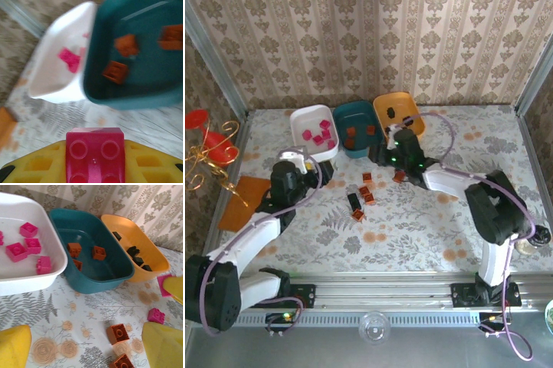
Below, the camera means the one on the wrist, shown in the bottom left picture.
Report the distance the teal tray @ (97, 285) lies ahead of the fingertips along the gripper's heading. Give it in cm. roughly 18 cm
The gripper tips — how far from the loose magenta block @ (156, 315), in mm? roughly 307 mm
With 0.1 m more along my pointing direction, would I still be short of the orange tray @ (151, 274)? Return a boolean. true
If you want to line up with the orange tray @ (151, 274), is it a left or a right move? right
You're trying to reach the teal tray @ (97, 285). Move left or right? right
